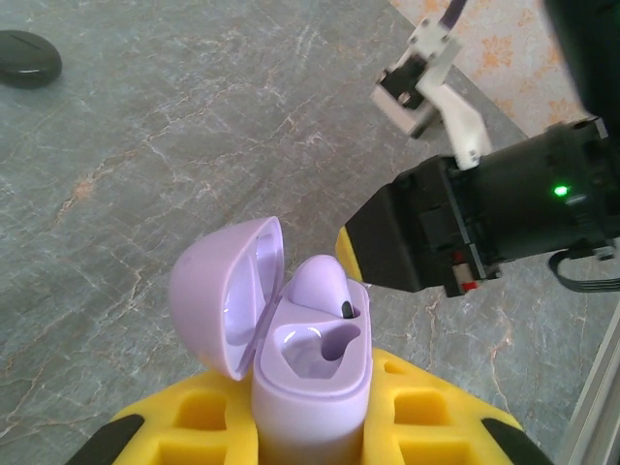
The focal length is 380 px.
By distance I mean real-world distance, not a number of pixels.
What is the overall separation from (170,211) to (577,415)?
37.3cm

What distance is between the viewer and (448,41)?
18.1 centimetres

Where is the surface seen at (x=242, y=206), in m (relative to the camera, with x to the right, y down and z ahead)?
(-0.049, -0.021, 0.300)

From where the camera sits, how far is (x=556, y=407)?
31.5cm

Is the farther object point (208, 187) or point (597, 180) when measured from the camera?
point (208, 187)

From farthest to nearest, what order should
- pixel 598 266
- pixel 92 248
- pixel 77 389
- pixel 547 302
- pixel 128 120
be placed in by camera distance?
pixel 598 266 > pixel 547 302 > pixel 128 120 > pixel 92 248 > pixel 77 389

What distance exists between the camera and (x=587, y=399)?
335mm

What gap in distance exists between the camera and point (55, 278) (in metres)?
0.223

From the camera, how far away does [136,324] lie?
0.227m

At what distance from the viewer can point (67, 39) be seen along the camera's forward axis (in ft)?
1.053

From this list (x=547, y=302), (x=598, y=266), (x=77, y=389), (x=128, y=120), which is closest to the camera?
(x=77, y=389)

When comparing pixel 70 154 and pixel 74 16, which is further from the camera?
pixel 74 16

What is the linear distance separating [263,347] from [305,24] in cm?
50.5

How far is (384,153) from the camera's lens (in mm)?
405

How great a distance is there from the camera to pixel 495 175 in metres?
0.180

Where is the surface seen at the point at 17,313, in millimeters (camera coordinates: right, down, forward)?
(-158, 44, 207)

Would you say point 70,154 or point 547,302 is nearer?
point 70,154

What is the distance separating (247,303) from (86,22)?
15.09 inches

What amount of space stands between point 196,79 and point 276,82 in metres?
0.085

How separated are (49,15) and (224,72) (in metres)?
0.152

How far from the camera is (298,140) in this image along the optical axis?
1.196ft

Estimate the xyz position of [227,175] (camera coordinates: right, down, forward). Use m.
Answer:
(-0.064, -0.047, 0.310)

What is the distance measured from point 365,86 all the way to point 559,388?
37.0 centimetres
